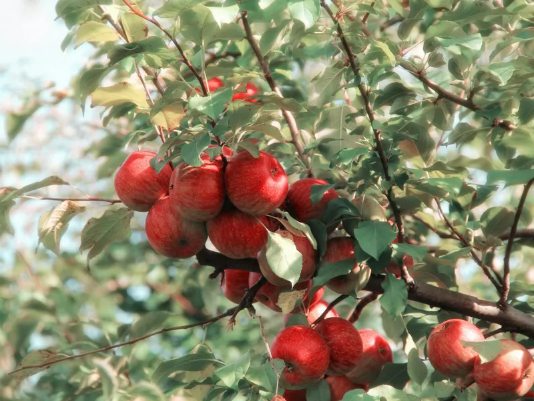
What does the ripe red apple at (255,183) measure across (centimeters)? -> Approximately 7.1 cm
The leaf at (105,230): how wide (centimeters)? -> Approximately 3.7 cm
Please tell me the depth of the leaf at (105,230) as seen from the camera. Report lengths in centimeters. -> Approximately 116.0 cm
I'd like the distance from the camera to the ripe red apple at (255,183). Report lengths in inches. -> Approximately 40.5 in
